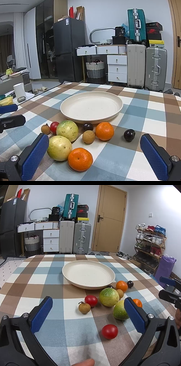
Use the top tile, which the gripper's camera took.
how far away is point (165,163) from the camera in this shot The depth is 0.05 m.
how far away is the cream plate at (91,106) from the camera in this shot The depth is 0.38 m.
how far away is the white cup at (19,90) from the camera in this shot The depth is 0.78 m.
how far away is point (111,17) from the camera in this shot The depth is 1.99 m.
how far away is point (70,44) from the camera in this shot The depth is 2.21 m.
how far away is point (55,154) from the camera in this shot The depth is 0.16 m.
